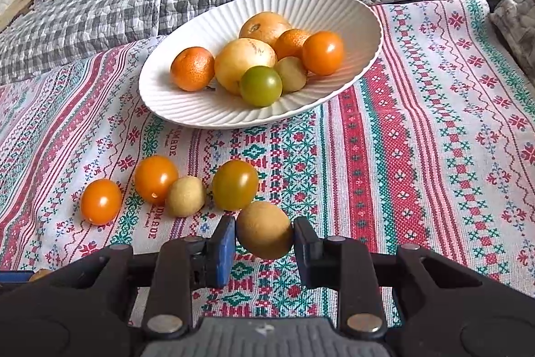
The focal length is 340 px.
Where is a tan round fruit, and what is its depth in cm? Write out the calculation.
Position in the image: (290, 69)
Edges: (286, 57), (297, 90)
Size in the image = √((297 − 286)² + (90 − 57)²) = 35 px
Real size ≈ 2.6 cm
Depth = focal length × real size / size in the image = 340 × 2.6 / 35 = 25.3 cm
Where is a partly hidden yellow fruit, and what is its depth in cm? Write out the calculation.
Position in the image: (262, 223)
Edges: (250, 252), (279, 208)
Size in the image = √((279 − 250)² + (252 − 208)²) = 53 px
Real size ≈ 2.1 cm
Depth = focal length × real size / size in the image = 340 × 2.1 / 53 = 13.5 cm
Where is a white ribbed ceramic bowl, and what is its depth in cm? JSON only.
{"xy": [310, 10], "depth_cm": 31.9}
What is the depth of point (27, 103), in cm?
41.5
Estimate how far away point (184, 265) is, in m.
0.081
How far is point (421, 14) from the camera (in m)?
0.286
